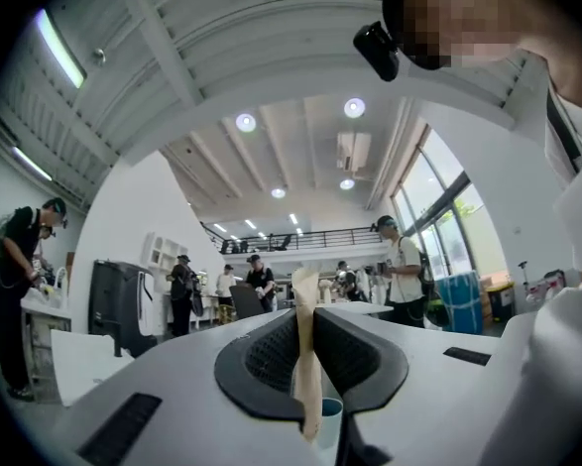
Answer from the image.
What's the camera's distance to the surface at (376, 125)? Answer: 3.60 meters
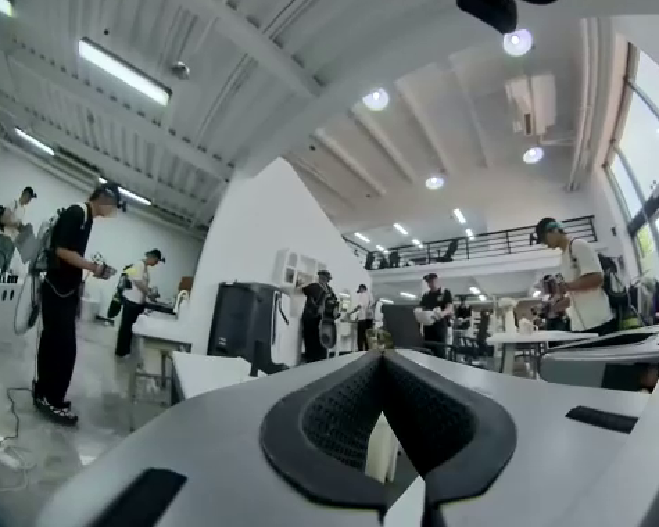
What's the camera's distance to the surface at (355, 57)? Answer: 1.13 meters
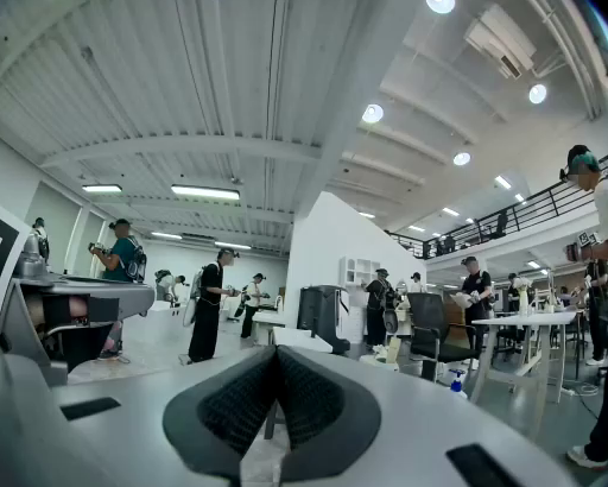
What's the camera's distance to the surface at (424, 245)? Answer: 6.40 meters
